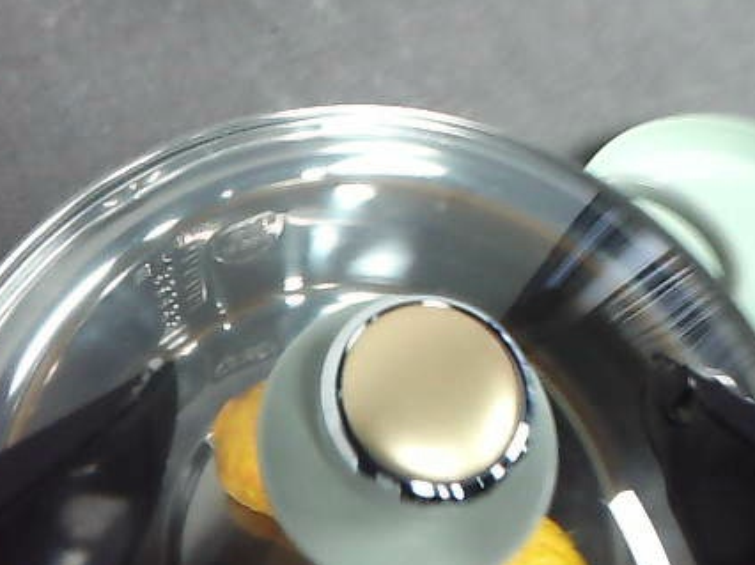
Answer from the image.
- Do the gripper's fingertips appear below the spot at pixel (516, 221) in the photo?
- Yes.
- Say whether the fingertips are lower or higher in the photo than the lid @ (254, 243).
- In the photo, the fingertips appear lower than the lid @ (254, 243).
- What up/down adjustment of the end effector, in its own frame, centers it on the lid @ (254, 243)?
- The up/down offset of the lid @ (254, 243) from the tool axis, in the gripper's frame, is 0.033 meters down.
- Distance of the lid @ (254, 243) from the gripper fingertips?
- The fingertips are 0.158 meters from the lid @ (254, 243).
